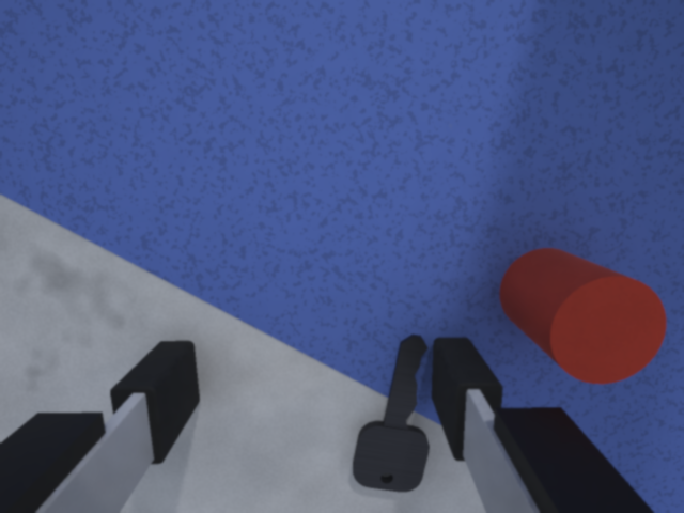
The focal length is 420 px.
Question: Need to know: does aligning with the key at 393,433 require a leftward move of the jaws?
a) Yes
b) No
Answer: b

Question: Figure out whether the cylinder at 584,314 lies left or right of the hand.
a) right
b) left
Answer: a

